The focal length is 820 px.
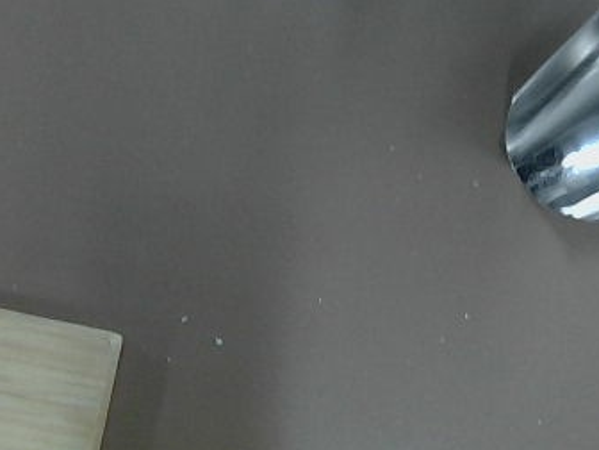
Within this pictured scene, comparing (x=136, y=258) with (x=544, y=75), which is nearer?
(x=544, y=75)

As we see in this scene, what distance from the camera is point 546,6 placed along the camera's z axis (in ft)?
1.278

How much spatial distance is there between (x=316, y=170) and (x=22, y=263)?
0.144m

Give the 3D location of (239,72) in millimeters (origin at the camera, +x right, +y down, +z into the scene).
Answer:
(-28, -73, 400)

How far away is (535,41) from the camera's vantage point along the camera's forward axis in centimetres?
38.9

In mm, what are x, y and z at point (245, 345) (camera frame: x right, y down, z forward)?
(-25, 57, 395)

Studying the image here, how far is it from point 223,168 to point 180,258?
47 millimetres

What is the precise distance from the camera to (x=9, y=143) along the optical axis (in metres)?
0.407

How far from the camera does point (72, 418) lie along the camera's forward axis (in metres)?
0.387

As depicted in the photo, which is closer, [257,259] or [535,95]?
[535,95]

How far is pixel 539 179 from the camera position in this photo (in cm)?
37.9

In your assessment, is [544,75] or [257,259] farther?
[257,259]

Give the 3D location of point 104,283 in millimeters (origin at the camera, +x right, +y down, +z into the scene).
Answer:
(-91, 27, 401)

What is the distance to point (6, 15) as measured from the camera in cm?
40.9

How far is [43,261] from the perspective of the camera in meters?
0.403

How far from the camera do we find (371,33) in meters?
0.395

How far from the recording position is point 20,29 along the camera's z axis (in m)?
0.408

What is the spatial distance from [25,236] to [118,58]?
3.72 inches

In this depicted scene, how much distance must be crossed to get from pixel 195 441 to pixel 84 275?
0.093 m

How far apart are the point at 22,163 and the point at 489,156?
221 millimetres
